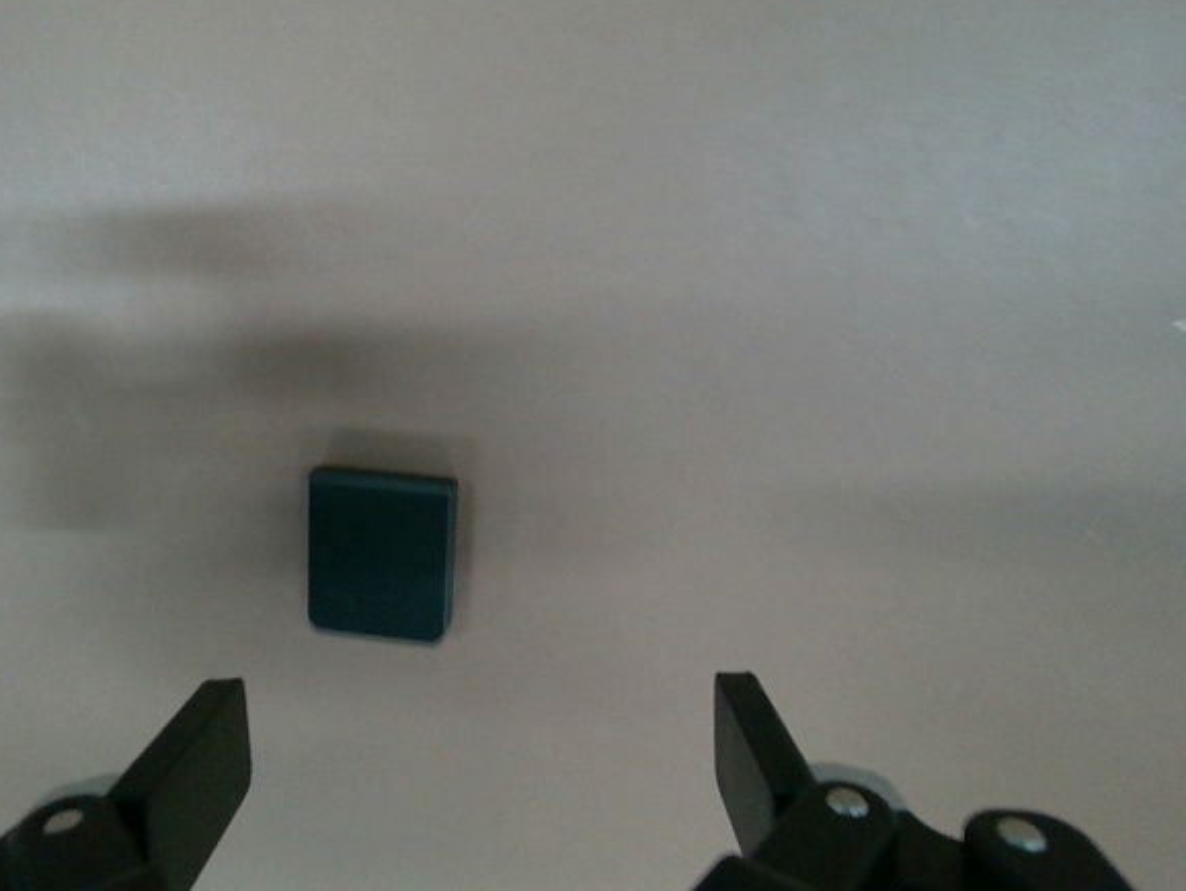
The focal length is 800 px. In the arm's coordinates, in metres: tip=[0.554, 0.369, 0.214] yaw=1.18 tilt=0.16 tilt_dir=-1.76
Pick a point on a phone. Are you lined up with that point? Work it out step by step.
Phone: pixel (382, 553)
Spot straight below the gripper: (576, 462)
Gap right in the picture ≈ -0.090 m
Gap up in the picture ≈ -0.041 m
Picture right, in the arm's axes = (cos(yaw), sin(yaw)) = (cos(1.18), sin(1.18)) = (0.381, 0.925)
Picture up, in the arm's axes = (-sin(yaw), cos(yaw)) = (-0.925, 0.381)
Move = gap right · picture right + gap up · picture up = -0.090 · (0.381, 0.925) + (-0.041) · (-0.925, 0.381) = (0.004, -0.099) m
Goal = tip + move = (0.554, 0.369) + (0.004, -0.099) = (0.558, 0.270) m
Distance to move = √(0.004² + (-0.099)²) = 0.099 m
Lined up (within 0.02 m)? 0.099 ≥ 0.02, so no
